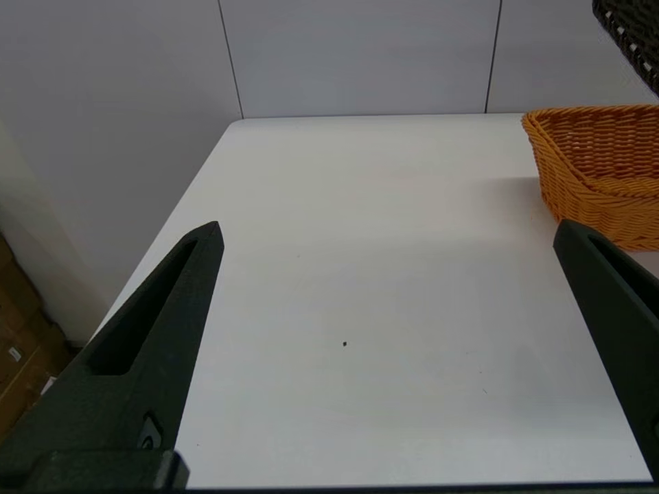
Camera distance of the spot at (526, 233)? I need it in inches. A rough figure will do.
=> The depth is 18 in.
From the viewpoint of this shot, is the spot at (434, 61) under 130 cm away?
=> Yes.
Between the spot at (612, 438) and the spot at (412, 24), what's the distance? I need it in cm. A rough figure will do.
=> That's roughly 56 cm.
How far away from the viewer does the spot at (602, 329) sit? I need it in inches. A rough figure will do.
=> Somewhere near 4 in.
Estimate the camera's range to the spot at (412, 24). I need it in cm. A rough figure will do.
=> That's 62 cm.
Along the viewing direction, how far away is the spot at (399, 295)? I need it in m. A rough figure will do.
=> 0.40 m, roughly.
